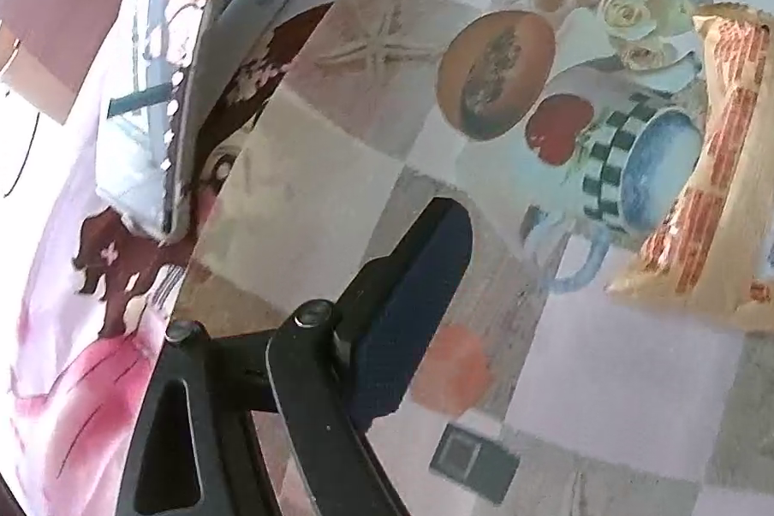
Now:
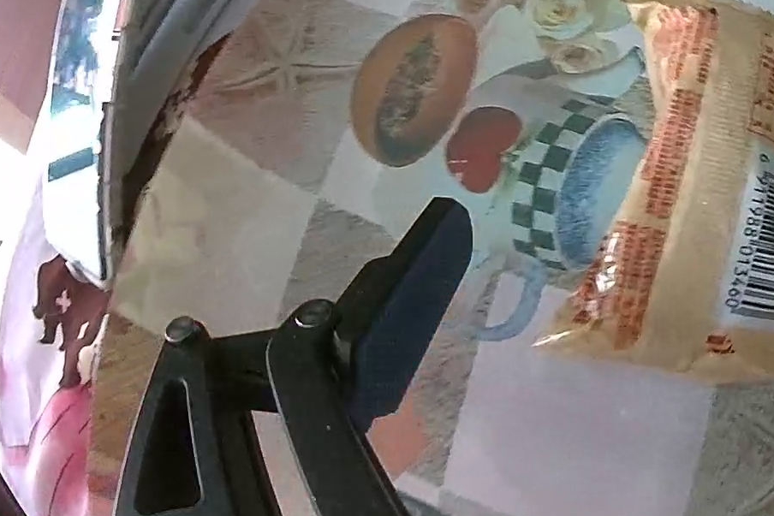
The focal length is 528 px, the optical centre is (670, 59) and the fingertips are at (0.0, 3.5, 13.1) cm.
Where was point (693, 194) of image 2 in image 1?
[747, 170]
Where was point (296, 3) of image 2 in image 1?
out of view
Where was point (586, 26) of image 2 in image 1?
[651, 31]
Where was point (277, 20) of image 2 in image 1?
[368, 4]
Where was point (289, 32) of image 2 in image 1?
[379, 14]
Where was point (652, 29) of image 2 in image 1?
[713, 38]
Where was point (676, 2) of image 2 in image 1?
[735, 17]
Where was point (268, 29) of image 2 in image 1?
[359, 11]
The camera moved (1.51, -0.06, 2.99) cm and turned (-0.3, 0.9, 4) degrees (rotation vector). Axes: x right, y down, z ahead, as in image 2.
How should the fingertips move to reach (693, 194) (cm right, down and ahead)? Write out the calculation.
Match in image 1: (747, 170)
Lens distortion: small
Without the rotation = (747, 170) rotated by (0.3, -0.9, -4) degrees = (746, 162)
Shift in x = 746 − 693 = 53 px
Pixels from centre = 746 − 670 = 76 px
Depth = (focal length × move right − pixels from centre × move ahead) / shift = (528 × 1.51 − 76 × 2.99) / 53 = (797.28 − 227.24) / 53 = 570.04 / 53 = 10.8 cm
Right of the camera = (x − centre x) × depth / focal length = (693 − 670) × 10.8 / 528 = 0.5 cm
Down from the camera = (y − centre y) × depth / focal length = (194 − 59) × 10.8 / 528 = 2.8 cm
From the fingertips = (right, down, depth) − fingertips = (0.5, 2.8, 10.8) − (0.0, 3.5, 13.1) = (0.5, -0.7, -2.3) cm
Would the fingertips close on that exact spot? maybe
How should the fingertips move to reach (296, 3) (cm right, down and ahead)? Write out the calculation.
Match in image 1: out of view, so can't triangulate
Depth by eye ≈ 14.7 cm
Right of the camera ≈ -12.8 cm
Down from the camera ≈ -1.9 cm
From the fingertips = (right, down, depth) − fingertips = (-12.8, -1.9, 14.7) − (0.0, 3.5, 13.1) = (-12.8, -5.4, 1.6) cm
Would the fingertips close on that exact spot? no
